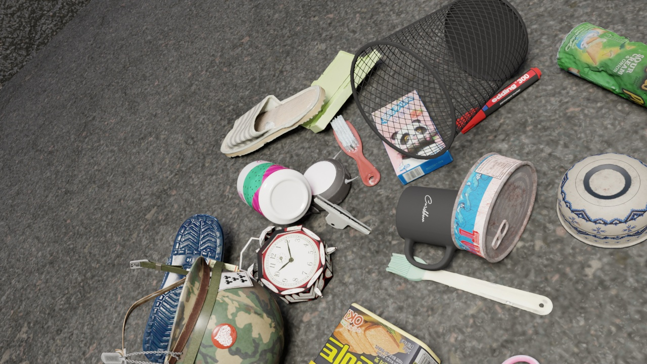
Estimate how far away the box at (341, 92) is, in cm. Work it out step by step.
Endpoints: (375, 49), (311, 130)
Real size ~ 20.3 cm
Size in pixels = sqrt((375 - 311)**2 + (130 - 49)**2) = 103 px
Focal length ~ 460 px
Depth = focal length * real size / size in pixels = 460 * 20.3 / 103 = 90.7 cm
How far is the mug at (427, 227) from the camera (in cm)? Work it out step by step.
Endpoints: (426, 187), (426, 269)
Real size ~ 11.3 cm
Size in pixels = 269 - 187 = 82 px
Depth = focal length * real size / size in pixels = 460 * 11.3 / 82 = 63.4 cm
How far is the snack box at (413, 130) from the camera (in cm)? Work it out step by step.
Endpoints: (389, 102), (427, 173)
Real size ~ 13.2 cm
Size in pixels = sqrt((427 - 389)**2 + (173 - 102)**2) = 81 px
Depth = focal length * real size / size in pixels = 460 * 13.2 / 81 = 75.0 cm
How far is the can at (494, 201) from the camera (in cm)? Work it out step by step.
Endpoints: (512, 158), (475, 254)
Real size ~ 12.8 cm
Size in pixels = sqrt((512 - 475)**2 + (254 - 158)**2) = 103 px
Depth = focal length * real size / size in pixels = 460 * 12.8 / 103 = 57.2 cm
